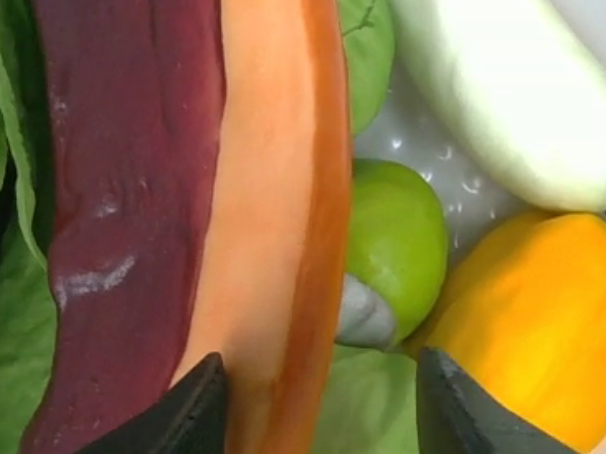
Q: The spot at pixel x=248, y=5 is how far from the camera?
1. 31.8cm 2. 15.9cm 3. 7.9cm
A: 2. 15.9cm
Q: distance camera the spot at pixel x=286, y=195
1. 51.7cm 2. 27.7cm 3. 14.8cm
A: 3. 14.8cm
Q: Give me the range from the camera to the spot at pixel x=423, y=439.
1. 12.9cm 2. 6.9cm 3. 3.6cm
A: 1. 12.9cm
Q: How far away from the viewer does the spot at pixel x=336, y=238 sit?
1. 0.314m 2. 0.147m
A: 2. 0.147m
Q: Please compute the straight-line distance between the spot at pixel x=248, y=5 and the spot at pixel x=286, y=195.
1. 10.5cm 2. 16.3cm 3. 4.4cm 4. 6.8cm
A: 3. 4.4cm
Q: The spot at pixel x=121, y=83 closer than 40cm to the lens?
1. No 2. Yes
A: 2. Yes
